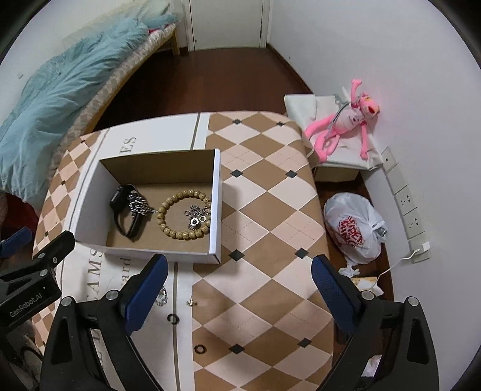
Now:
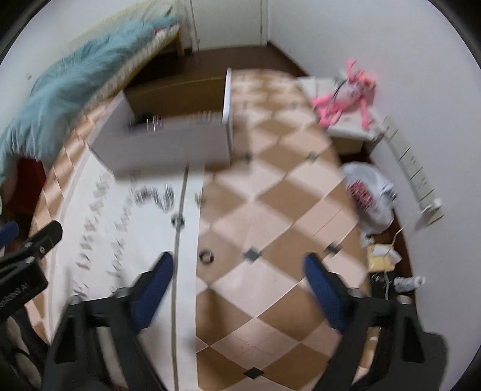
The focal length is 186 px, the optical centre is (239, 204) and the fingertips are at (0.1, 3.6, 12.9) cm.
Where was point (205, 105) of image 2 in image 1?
[192, 177]
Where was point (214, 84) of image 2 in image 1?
[202, 156]
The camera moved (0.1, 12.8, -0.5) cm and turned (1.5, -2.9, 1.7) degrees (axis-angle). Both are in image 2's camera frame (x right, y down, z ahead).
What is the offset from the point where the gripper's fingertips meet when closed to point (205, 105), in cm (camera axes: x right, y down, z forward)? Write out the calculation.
In image 1: (192, 177)
Lens distortion: too large to triangulate
Estimated depth ≈ 26.1 cm
Right of the camera ≈ -5.3 cm
Down from the camera ≈ -15.6 cm
Offset = (right, down, depth) - fingertips = (-5.3, -15.6, 26.1) - (0.1, 3.6, 12.9) = (-5.4, -19.2, 13.2) cm
Is that point where the fingertips would close? no
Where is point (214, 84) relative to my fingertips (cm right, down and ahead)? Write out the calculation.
In image 1: (202, 156)
Lens distortion: too large to triangulate
Estimated depth ≈ 22.9 cm
Right of the camera ≈ -3.6 cm
Down from the camera ≈ -17.5 cm
Offset = (right, down, depth) - fingertips = (-3.6, -17.5, 22.9) - (0.1, 3.6, 12.9) = (-3.7, -21.1, 10.0) cm
Is that point where the fingertips would close? no
